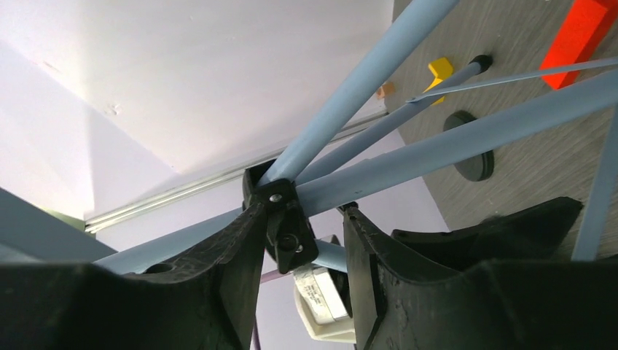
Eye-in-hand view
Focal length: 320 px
(1) Does point 522,196 sit beyond the 870 mm mark from the camera?
Solution: no
(2) How far into the scene is point 229,36, counting from the camera?
Solution: 539 mm
(3) Estimate depth: point 289,202.
Solution: 159 mm
(4) If I'm looking through this camera, how far away is point 587,49?
Solution: 236 mm
(5) Check whether the distance from the camera to point 118,52 exceeds 810 mm.
Solution: no
(6) How much distance separates the camera from point 101,142?
Solution: 670 mm
